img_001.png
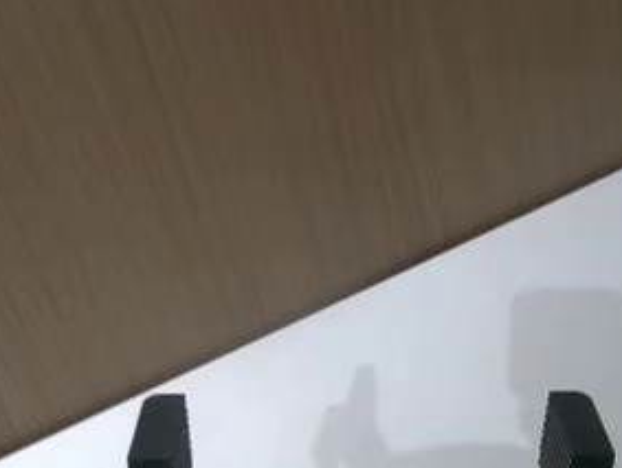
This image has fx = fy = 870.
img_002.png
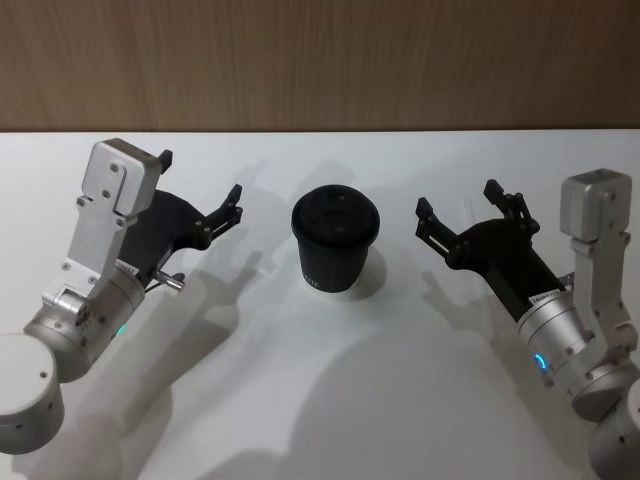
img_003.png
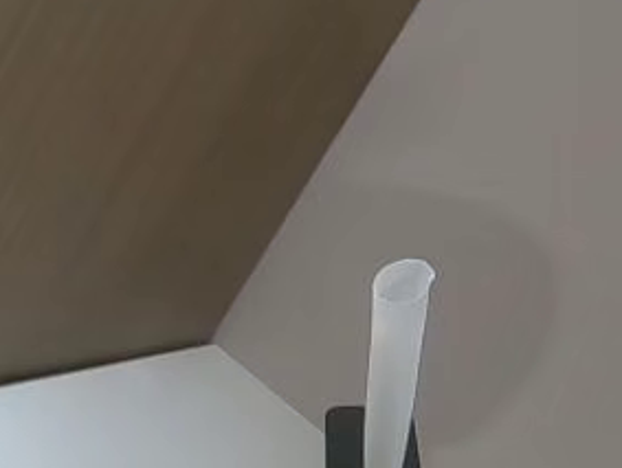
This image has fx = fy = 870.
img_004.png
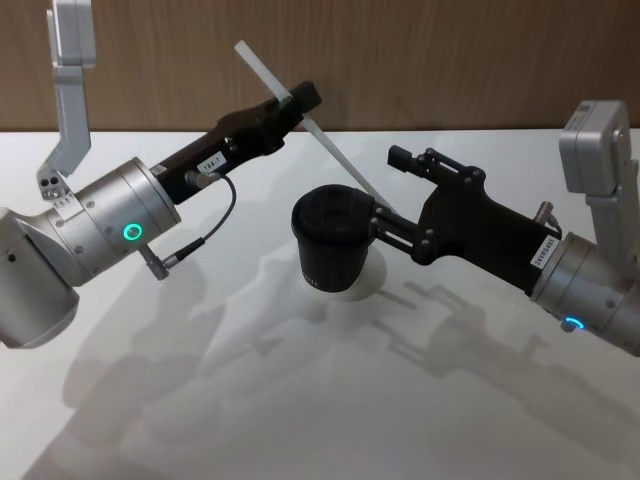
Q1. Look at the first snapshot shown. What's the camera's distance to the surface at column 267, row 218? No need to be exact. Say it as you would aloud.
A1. Forty centimetres.

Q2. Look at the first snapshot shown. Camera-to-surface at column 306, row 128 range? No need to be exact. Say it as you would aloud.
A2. Thirty-nine centimetres.

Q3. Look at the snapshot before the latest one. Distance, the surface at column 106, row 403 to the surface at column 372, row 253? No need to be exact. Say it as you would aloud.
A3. Twenty-six centimetres.

